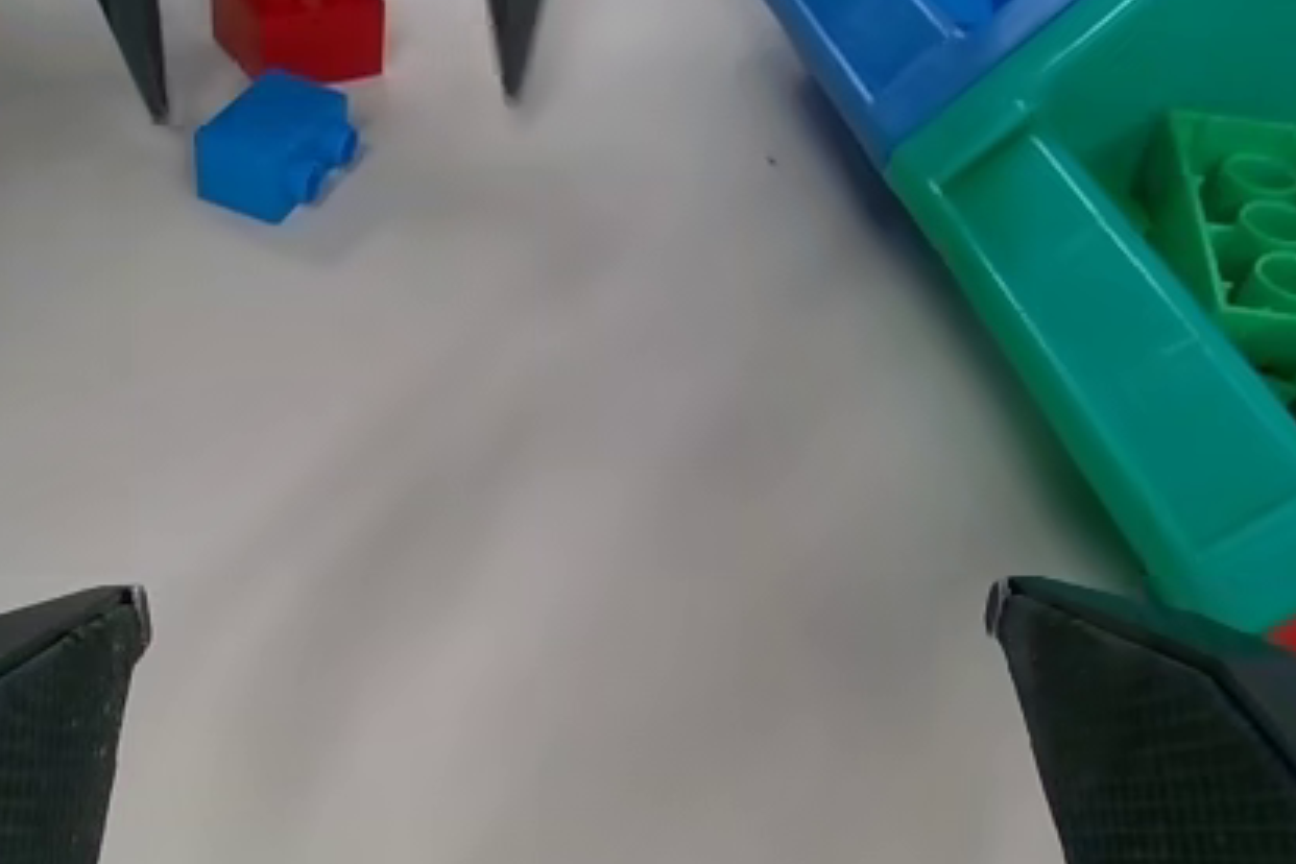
Input: Seen from the camera, in which direction would pushing the red block @ (295, 7) sideways first bring it nearer to the green block @ (1263, 214): left or right?
1) left
2) right
Output: 2
Input: Would it be wrong to deny that the green block @ (1263, 214) is to the left of the blue block @ (267, 151), from the camera's perspective?
1) no
2) yes
Output: 1
Input: With scissors working down from the picture's top, which of the red block @ (295, 7) or the blue block @ (267, 151) do they reach first?
1) the red block
2) the blue block
Output: 1
